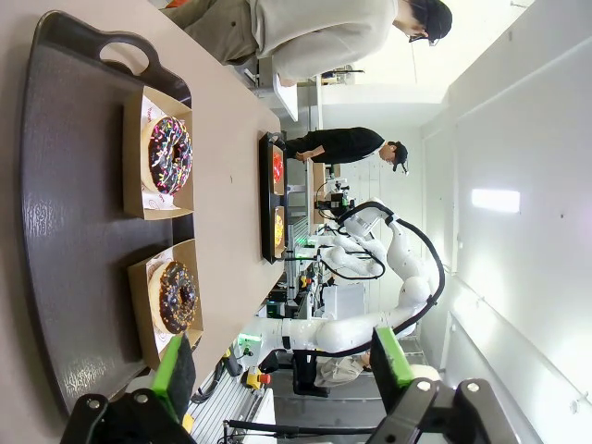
<question>From where this photo was taken, how far away is pixel (x=476, y=104)?</question>
<answer>2915 mm.</answer>
<question>how far between pixel (x=487, y=77) and pixel (x=375, y=296)</question>
<answer>3124 mm.</answer>
<question>Pixel (x=200, y=55) or pixel (x=92, y=115), which one's closer?</question>
<answer>Pixel (x=92, y=115).</answer>
<question>How far back from the lens is pixel (x=487, y=77)?</question>
<answer>2581 mm.</answer>
<question>What's the distance between pixel (x=92, y=115) and pixel (x=200, y=55)?</question>
<answer>338 mm.</answer>
<question>From the camera, how far is pixel (x=243, y=168)?</question>
<answer>831 mm.</answer>
<question>What's the depth to pixel (x=221, y=182)?</question>
<answer>682 mm.</answer>
<question>How much distance separates the camera from pixel (x=375, y=296)?</question>
<answer>4487 mm.</answer>
